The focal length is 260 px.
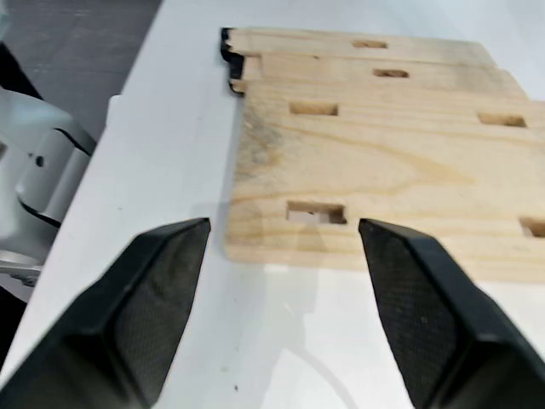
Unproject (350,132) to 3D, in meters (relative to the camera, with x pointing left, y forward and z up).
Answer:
(-0.050, 0.176, 0.057)

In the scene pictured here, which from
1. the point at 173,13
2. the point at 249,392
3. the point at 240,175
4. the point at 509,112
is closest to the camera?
the point at 249,392

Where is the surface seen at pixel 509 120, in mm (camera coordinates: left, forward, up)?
(-172, 190, 71)

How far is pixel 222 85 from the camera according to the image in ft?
0.75

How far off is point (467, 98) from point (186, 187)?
0.22m

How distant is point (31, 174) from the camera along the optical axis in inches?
7.19

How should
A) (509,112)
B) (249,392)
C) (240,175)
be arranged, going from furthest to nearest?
(509,112), (240,175), (249,392)

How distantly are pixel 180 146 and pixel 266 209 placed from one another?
0.10 meters

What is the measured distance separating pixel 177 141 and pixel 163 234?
151 millimetres

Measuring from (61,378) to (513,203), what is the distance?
0.21m

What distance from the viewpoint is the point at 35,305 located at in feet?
0.48

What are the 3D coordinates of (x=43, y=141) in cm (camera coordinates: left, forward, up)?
(17.5, 19.2, 5.6)

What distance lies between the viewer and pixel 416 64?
21.6cm

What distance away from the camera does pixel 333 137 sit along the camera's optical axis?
17.4 cm

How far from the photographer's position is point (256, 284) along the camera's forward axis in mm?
155

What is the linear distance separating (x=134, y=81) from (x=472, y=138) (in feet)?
0.90

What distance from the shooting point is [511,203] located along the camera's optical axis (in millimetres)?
154

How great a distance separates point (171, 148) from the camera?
0.20 m

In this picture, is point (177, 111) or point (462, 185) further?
point (177, 111)

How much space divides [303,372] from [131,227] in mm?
137

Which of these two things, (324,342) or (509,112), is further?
(509,112)

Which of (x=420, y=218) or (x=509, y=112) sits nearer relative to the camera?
(x=420, y=218)

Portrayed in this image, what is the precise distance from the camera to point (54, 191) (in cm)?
19.4
